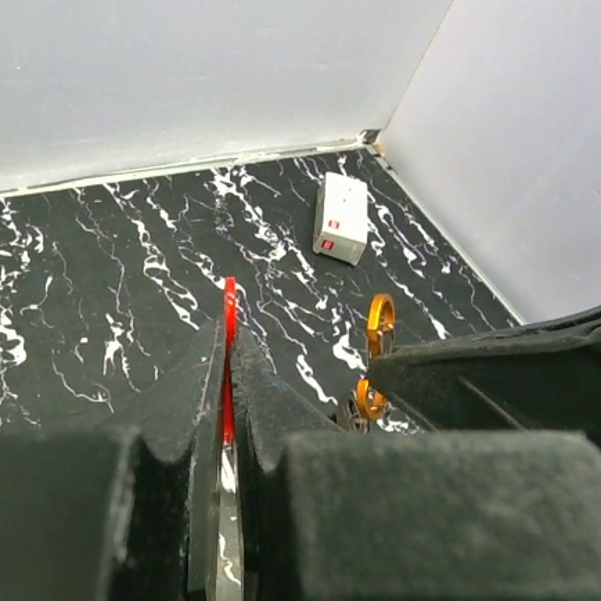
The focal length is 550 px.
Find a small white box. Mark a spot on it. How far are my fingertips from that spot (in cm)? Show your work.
Where the fingertips would meet: at (227, 341), depth ≈ 14.9 cm
Small white box: at (341, 219), depth ≈ 62.1 cm
Ahead = object depth − fingertip depth = 62.1 − 14.9 = 47.2 cm
Right of the fingertips ≈ 12.5 cm
Down from the fingertips ≈ -7.9 cm
Distance = √(ahead² + right² + down²) = √(47.2² + 12.5² + (-7.9)²) = 49.5 cm
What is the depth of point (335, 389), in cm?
51.3
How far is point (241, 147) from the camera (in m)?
0.718
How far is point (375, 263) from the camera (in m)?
0.640
